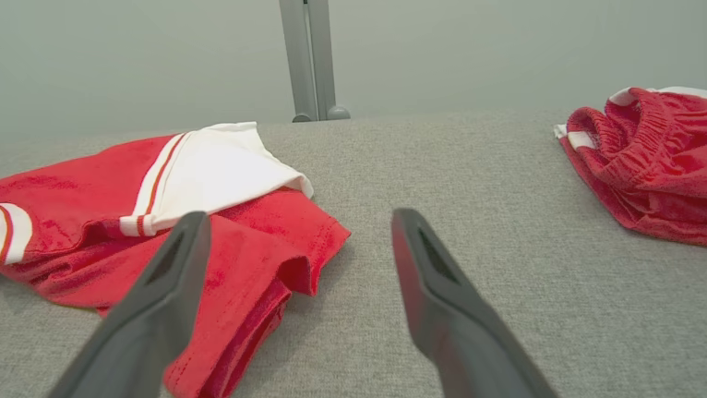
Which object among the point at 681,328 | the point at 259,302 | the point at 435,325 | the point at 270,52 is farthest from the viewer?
the point at 270,52

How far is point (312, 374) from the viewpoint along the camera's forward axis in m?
0.208

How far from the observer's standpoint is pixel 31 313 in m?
0.238

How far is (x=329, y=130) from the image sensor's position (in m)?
0.433

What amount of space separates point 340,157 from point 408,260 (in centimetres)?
28.0

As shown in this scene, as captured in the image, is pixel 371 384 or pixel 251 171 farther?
pixel 251 171

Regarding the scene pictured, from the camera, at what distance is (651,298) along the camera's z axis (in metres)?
0.242

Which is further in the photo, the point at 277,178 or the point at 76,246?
the point at 277,178

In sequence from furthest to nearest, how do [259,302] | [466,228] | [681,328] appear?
1. [466,228]
2. [681,328]
3. [259,302]

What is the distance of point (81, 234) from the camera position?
0.241 m

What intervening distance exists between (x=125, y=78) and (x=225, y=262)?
26.19 inches

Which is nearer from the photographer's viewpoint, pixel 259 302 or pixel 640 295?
pixel 259 302

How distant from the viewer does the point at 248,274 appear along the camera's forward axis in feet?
0.683

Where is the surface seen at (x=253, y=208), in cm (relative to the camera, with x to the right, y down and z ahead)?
(-6.2, 0.6, 27.7)

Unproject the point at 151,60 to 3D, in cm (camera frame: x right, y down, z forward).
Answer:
(-34.1, -23.6, 72.7)

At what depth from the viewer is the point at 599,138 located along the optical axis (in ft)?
1.072

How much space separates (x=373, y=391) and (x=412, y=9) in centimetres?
62.4

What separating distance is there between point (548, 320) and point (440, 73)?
58.5 centimetres

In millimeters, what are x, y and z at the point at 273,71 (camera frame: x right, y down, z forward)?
(-132, -212, 742)

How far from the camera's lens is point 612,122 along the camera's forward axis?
34.4 cm

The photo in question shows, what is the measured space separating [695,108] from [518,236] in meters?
0.165

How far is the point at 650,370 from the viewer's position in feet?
0.687

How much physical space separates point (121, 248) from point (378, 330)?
151mm
